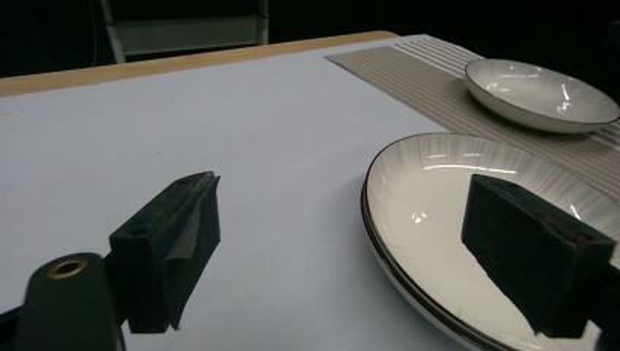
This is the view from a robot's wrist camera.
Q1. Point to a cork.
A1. This photo doesn't show any cork.

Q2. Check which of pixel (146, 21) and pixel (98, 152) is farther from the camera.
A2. That's pixel (146, 21).

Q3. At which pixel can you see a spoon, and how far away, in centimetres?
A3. The camera can't see the spoon from here.

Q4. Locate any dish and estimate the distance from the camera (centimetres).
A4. (543, 91), 45.4 cm

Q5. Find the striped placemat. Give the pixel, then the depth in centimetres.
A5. (426, 75), 46.7 cm

